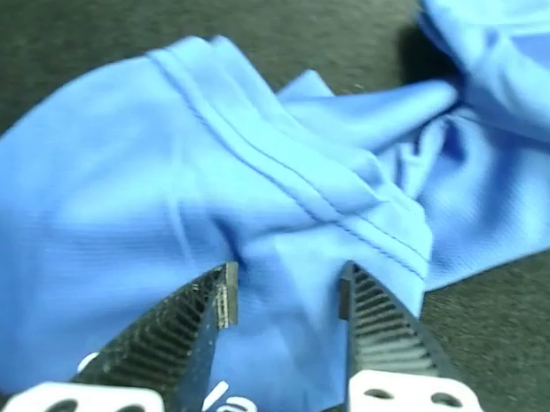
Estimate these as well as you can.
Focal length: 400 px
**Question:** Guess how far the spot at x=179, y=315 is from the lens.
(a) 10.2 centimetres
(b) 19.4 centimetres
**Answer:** (a) 10.2 centimetres

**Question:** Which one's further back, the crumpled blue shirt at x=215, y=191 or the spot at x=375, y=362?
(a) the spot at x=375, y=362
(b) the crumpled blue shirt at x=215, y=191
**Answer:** (b) the crumpled blue shirt at x=215, y=191

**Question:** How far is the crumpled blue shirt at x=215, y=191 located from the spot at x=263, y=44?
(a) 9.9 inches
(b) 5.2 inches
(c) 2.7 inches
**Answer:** (c) 2.7 inches

